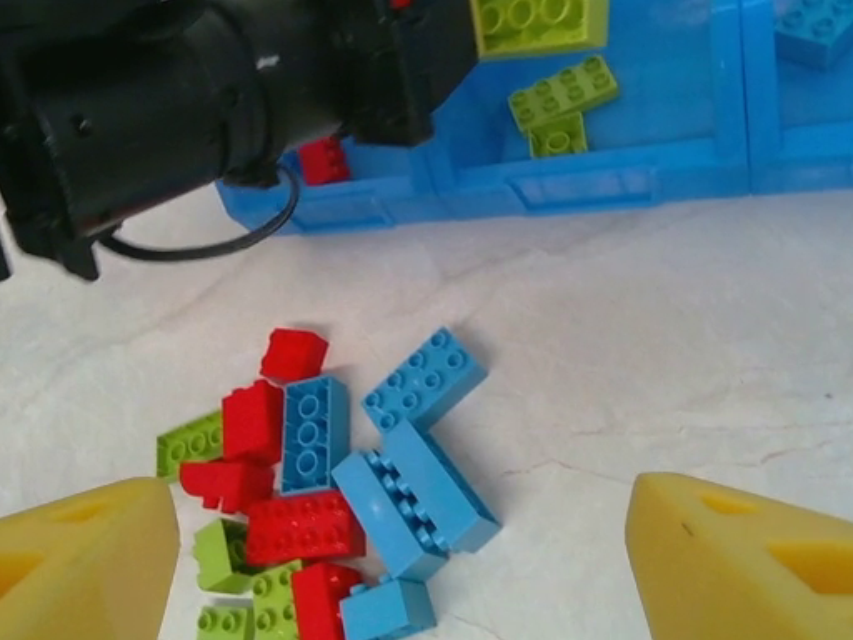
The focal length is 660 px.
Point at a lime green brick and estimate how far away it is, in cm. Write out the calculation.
Pixel: (547, 10)
Opposite edges: (477, 15), (609, 1)
Size in the image = √((609 - 477)² + (15 - 1)²) = 133 px
Actual size ≈ 5.4 cm
Distance from the camera = focal length × actual size / size in the image = 660 × 5.4 / 133 = 26.8 cm
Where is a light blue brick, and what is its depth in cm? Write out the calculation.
Pixel: (438, 375)
Opposite edges: (378, 428), (466, 350)
Size in the image = √((466 - 378)² + (428 - 350)²) = 118 px
Actual size ≈ 6.3 cm
Distance from the camera = focal length × actual size / size in the image = 660 × 6.3 / 118 = 35.2 cm
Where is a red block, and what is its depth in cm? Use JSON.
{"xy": [314, 525], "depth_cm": 33.9}
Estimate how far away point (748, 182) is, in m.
0.304
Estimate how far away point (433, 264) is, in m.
0.407
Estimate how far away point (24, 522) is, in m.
0.076
